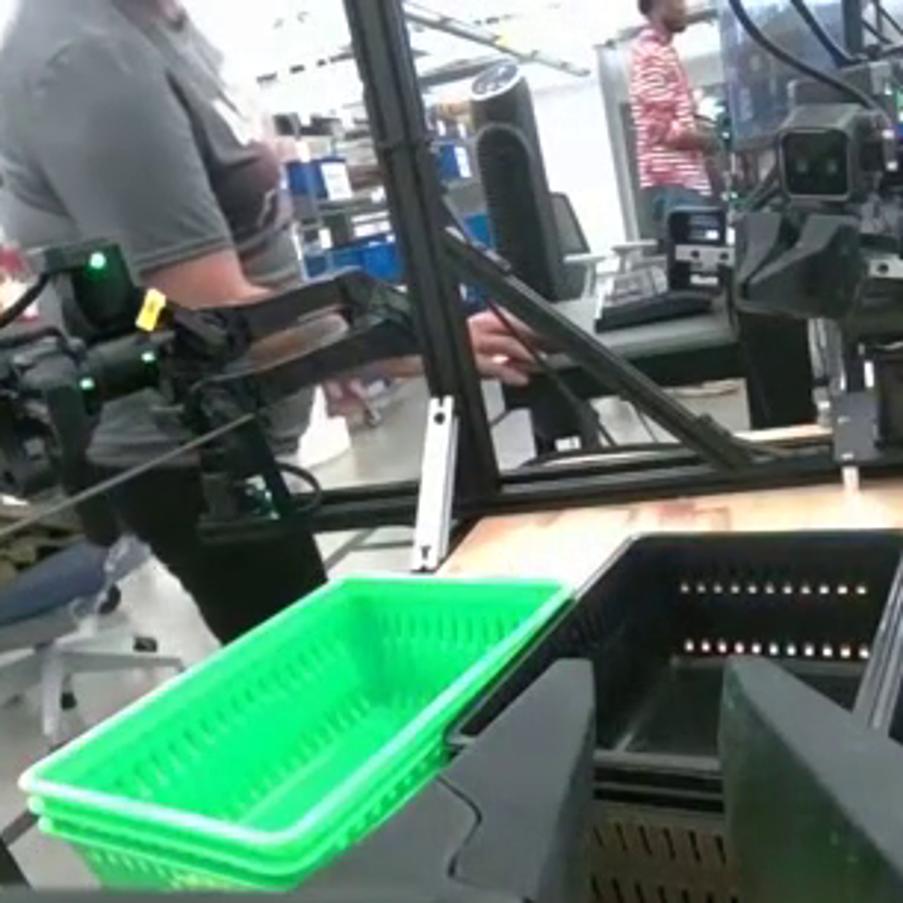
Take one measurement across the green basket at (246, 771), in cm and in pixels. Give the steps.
True span ≈ 18.8 cm
Edges: (93, 869), (557, 581)
Span in the image = √((557 − 93)² + (869 − 581)²) = 546 px
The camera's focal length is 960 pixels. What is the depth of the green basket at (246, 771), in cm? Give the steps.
Distance = focal length × true span / span in the image = 960 × 18.8 / 546 = 33.1 cm
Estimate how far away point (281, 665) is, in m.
0.384
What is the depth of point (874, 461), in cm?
74.7
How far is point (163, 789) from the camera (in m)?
0.338
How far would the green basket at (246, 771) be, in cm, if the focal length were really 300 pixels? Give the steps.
Distance = focal length × true span / span in the image = 300 × 18.8 / 546 = 10.3 cm
